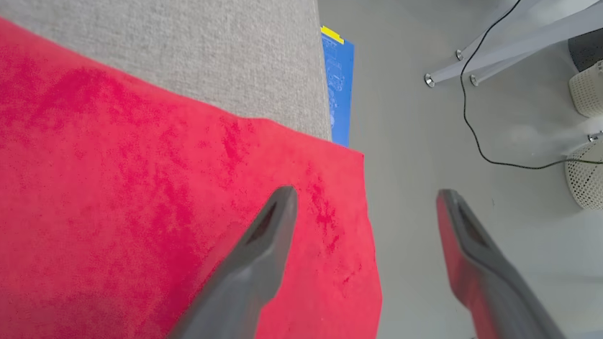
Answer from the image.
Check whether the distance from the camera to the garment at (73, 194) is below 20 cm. Yes
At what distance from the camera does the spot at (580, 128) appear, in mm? 1634 mm
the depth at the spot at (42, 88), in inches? 5.6 in
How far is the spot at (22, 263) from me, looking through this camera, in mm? 128 mm
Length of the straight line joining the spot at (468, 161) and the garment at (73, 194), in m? 1.109 m
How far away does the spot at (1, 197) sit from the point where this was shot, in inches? 5.1 in
